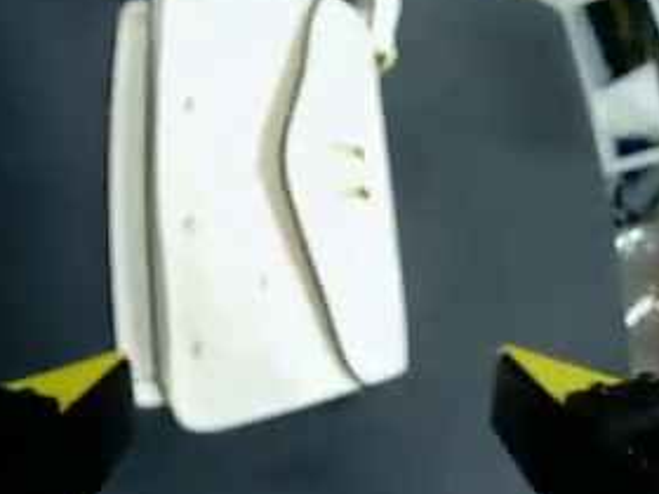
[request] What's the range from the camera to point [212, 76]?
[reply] 187 millimeters, roughly.
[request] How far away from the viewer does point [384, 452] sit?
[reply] About 295 millimeters from the camera.
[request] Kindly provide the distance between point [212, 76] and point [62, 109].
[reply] Looks like 76 millimeters.
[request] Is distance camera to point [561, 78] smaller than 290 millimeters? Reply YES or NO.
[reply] NO.
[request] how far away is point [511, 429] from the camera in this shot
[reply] 106 millimeters, roughly.
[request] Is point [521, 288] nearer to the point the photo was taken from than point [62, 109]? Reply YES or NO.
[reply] NO.
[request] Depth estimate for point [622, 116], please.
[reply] Roughly 2120 millimeters from the viewpoint.
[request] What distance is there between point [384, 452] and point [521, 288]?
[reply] About 203 millimeters.
